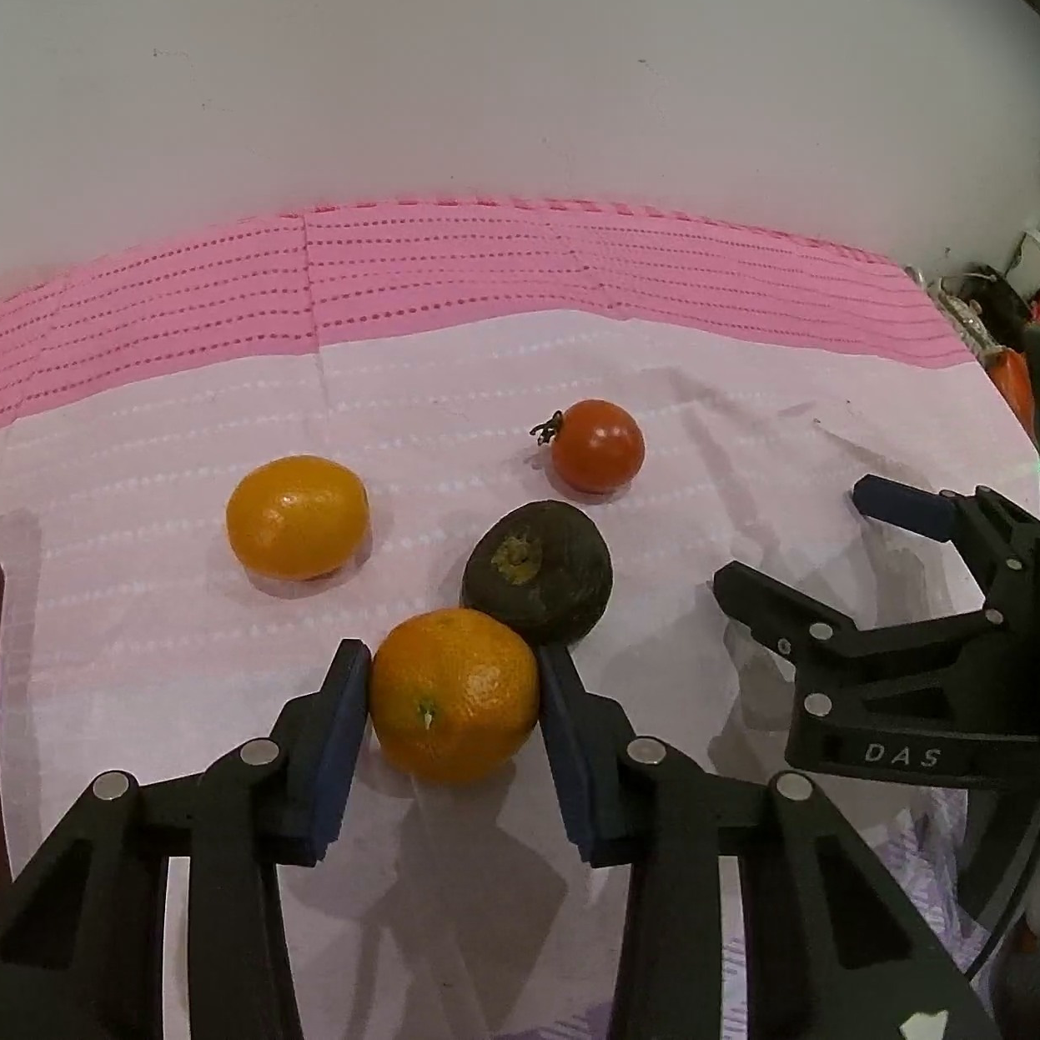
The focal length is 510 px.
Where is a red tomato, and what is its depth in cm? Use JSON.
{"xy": [598, 450], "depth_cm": 15.5}
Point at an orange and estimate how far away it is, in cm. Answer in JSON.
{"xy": [454, 687], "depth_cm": 10.1}
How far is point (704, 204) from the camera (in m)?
0.32
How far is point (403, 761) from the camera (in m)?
0.10
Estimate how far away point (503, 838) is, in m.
0.11
